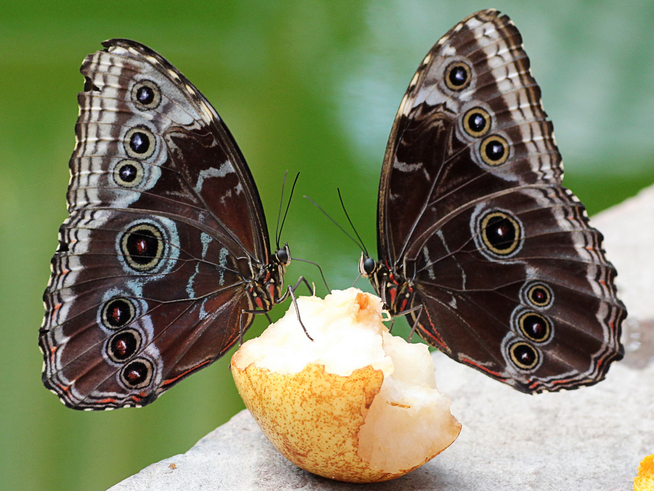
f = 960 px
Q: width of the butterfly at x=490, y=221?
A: Approx. 2.0 in.
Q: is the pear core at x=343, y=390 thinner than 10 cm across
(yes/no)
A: Yes.
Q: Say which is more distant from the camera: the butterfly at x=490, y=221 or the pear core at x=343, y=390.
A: The butterfly.
